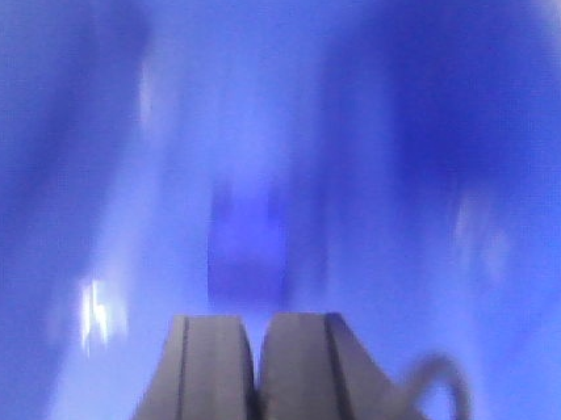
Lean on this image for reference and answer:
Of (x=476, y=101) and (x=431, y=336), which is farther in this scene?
(x=476, y=101)

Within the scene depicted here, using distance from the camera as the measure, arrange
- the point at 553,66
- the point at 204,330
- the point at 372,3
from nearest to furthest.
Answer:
the point at 204,330
the point at 553,66
the point at 372,3

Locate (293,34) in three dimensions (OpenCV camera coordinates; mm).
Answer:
(12, -160, 586)

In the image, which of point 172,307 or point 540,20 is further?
point 172,307

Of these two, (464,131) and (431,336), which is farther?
(464,131)

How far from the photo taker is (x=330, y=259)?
45.2 centimetres

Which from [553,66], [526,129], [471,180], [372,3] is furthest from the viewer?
[372,3]

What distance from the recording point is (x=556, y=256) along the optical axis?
1.073 ft

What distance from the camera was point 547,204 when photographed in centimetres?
34.1

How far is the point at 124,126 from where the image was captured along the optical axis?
1.701 ft

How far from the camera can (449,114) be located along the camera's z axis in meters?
0.520

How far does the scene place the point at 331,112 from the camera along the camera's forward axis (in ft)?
1.802

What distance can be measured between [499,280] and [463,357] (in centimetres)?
5.5

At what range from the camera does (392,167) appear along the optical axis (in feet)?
1.683

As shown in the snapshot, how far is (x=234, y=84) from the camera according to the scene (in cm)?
56.2

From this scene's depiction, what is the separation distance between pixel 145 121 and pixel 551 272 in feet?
1.077

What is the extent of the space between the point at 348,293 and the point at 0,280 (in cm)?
22.6

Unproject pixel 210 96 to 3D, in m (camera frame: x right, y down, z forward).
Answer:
(-0.060, -0.098, 0.551)

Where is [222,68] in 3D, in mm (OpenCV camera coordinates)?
(-52, -126, 573)

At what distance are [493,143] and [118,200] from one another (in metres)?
0.261

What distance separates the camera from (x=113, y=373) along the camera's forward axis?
0.383 meters

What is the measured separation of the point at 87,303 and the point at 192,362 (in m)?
0.341

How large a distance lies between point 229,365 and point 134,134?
1.460ft
